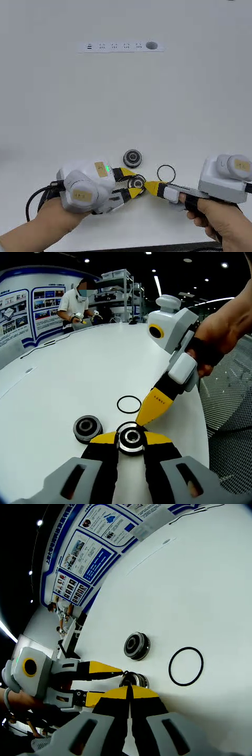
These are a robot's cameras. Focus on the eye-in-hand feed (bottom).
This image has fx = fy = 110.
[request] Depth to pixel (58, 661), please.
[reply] 16.2 cm
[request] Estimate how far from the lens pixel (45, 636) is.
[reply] 344.2 cm
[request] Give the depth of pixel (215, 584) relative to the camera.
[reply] 10.8 cm
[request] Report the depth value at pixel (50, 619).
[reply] 368.3 cm
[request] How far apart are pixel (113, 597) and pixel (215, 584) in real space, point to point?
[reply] 40.3 cm
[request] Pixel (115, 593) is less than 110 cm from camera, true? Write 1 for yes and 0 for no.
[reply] 1
